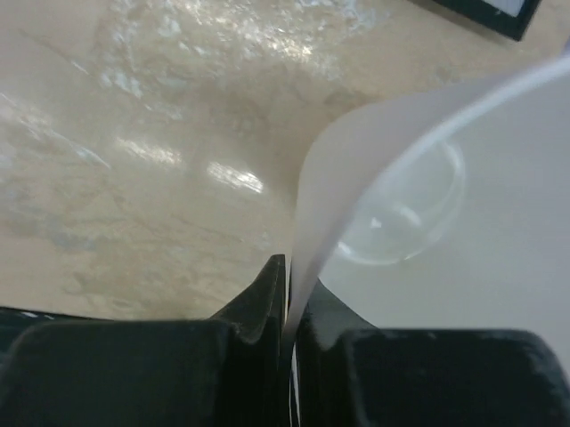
farther one between the surface at <313, 277> and the surface at <57, 289>	the surface at <57, 289>
the surface at <309, 328> depth value	0.07 metres
the surface at <69, 181> observed depth	0.29 metres
the surface at <17, 309> z distance from camera	0.32 metres
measured depth of the surface at <218, 179>	0.32 metres
the surface at <275, 219> range from camera	0.34 metres
measured distance the surface at <17, 309> to the surface at <69, 181>	0.14 metres
